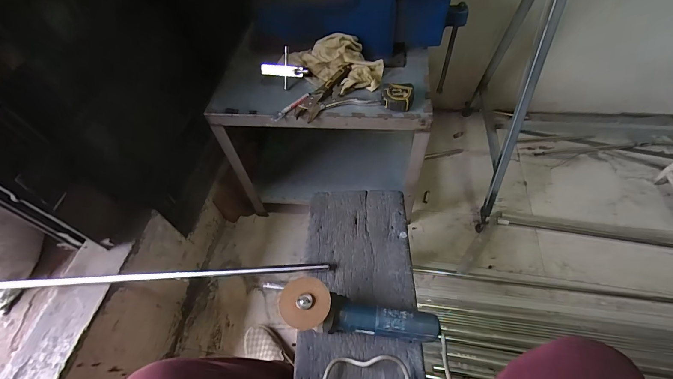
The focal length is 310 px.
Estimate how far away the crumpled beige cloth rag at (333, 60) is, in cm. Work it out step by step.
Endpoints: (289, 64), (384, 64)
Real size ~ 25.9 cm
Size in the image = 384 - 289 = 95 px
Distance = focal length * real size / size in the image = 310 * 25.9 / 95 = 84.5 cm
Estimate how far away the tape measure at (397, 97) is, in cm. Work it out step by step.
Endpoints: (381, 96), (414, 96)
Real size ~ 8.2 cm
Size in the image = 414 - 381 = 33 px
Distance = focal length * real size / size in the image = 310 * 8.2 / 33 = 77.0 cm
